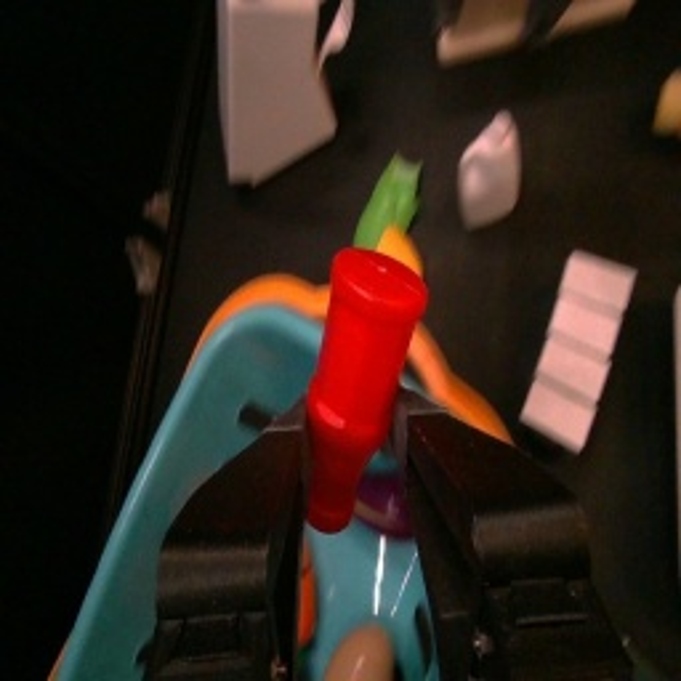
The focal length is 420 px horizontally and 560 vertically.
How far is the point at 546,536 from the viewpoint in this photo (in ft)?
0.234

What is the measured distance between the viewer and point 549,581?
0.233 ft

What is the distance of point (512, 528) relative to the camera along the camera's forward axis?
0.072 meters

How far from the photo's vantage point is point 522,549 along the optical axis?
0.071 m

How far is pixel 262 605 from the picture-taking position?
0.228 feet

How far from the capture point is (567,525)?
0.236ft

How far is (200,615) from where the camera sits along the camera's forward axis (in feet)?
0.227

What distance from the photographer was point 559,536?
7.1 cm

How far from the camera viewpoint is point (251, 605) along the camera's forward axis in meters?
0.069

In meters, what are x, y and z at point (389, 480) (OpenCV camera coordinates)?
(0.032, 0.068, 0.278)

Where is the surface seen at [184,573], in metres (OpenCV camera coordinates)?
(-0.026, 0.029, 0.069)
